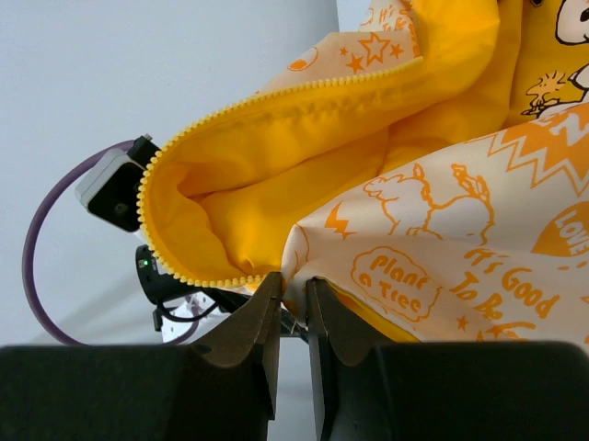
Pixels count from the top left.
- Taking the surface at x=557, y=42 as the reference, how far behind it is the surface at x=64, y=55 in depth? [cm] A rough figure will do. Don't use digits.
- Thirty-six centimetres.
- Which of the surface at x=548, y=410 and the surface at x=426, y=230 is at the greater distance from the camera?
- The surface at x=426, y=230.
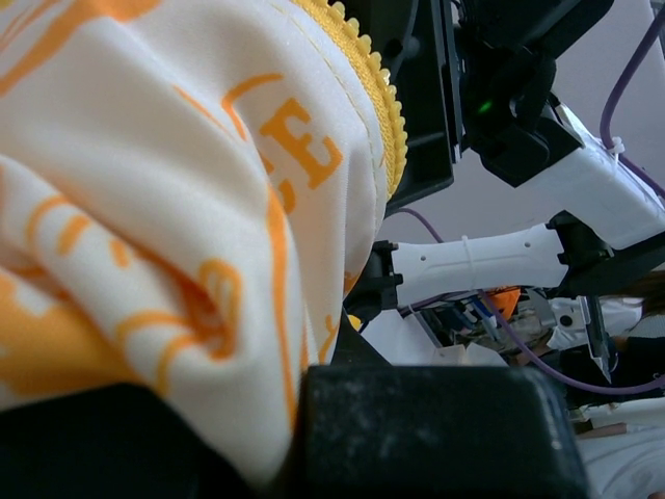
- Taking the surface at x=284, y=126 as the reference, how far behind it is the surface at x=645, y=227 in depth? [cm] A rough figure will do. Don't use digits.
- Thirty-two centimetres.
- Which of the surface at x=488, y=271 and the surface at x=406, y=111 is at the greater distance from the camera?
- The surface at x=488, y=271.
